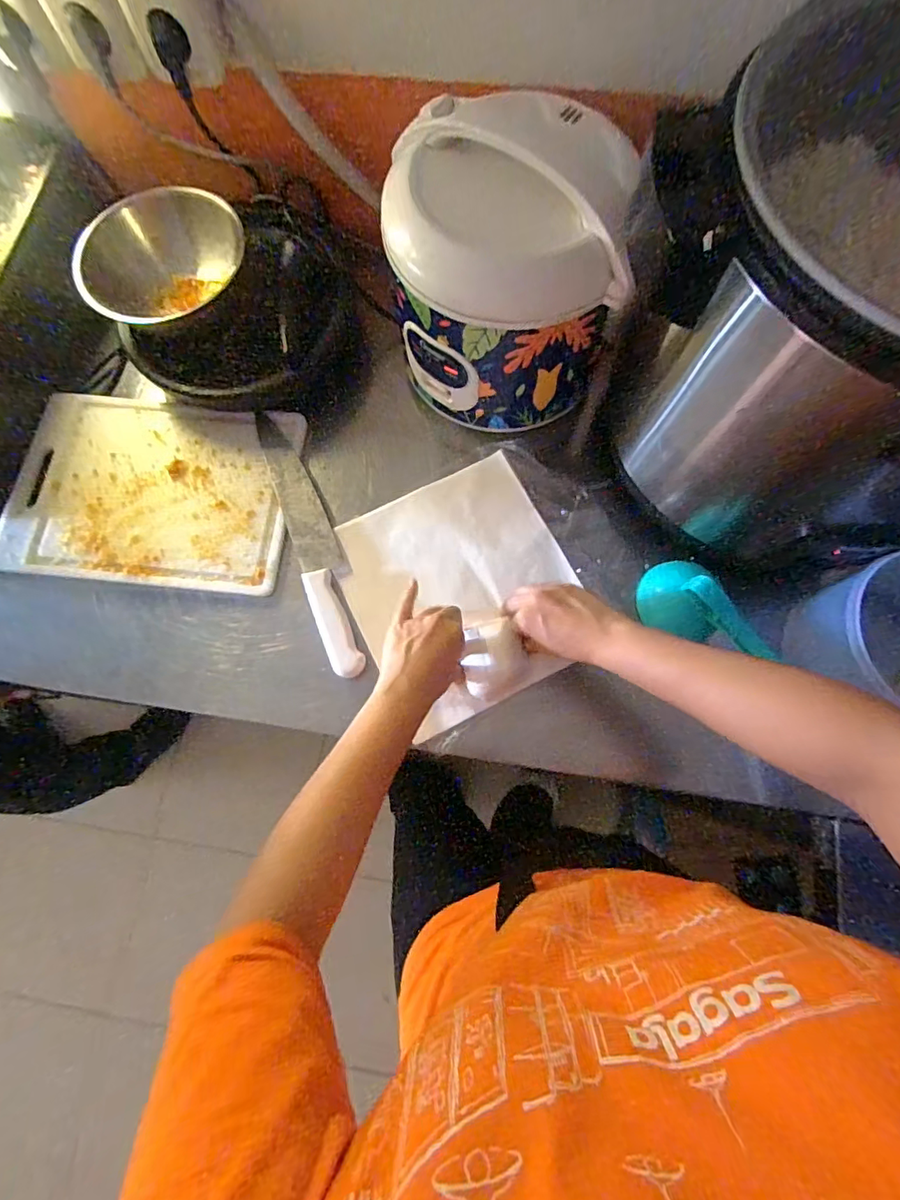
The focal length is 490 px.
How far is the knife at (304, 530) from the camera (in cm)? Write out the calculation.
Opposite edges: (269, 414), (350, 678)
True span across the view ≈ 32.6 cm
Span in the image = √((350 − 269)² + (678 − 414)²) = 276 px
Distance = focal length × true span / span in the image = 490 × 32.6 / 276 = 57.9 cm
